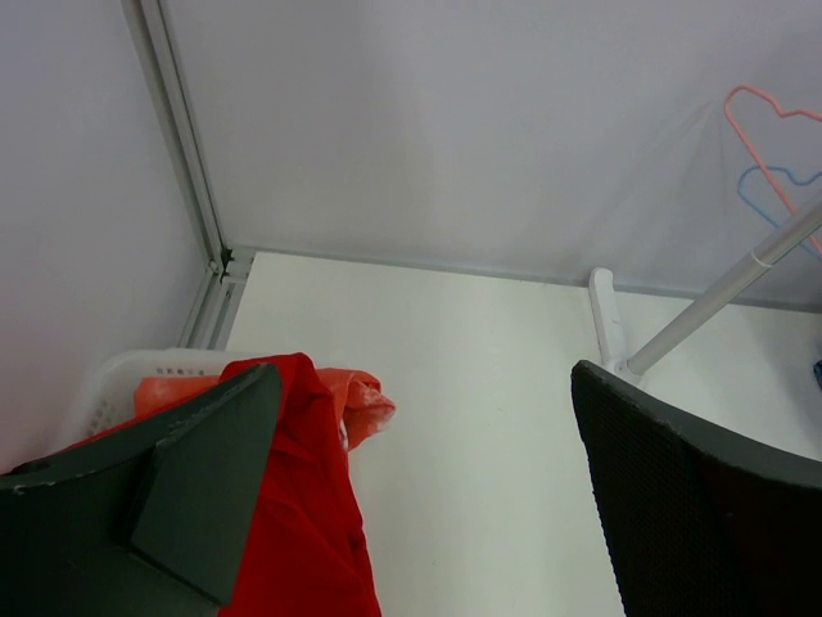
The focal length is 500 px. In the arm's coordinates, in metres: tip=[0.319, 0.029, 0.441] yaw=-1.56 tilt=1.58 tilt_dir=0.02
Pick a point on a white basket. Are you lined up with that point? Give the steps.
White basket: at (104, 405)
Where the gripper would land, going straight down: (377, 591)
Offset right in the image ≈ -0.269 m
Offset up in the image ≈ 0.153 m
Image right, in the arm's axes = (cos(yaw), sin(yaw)) = (cos(-1.56), sin(-1.56)) = (0.011, -1.000)
Image up, in the arm's axes = (-sin(yaw), cos(yaw)) = (1.000, 0.011)
Move = offset right × image right + offset up × image up = -0.269 × (0.011, -1.000) + 0.153 × (1.000, 0.011) = (0.150, 0.271) m
New position = tip + move = (0.319, 0.029) + (0.150, 0.271) = (0.469, 0.300) m
Length of the move = √(0.150² + 0.271²) = 0.310 m
Lined up (within 0.02 m)? 0.310 ≥ 0.02, so no
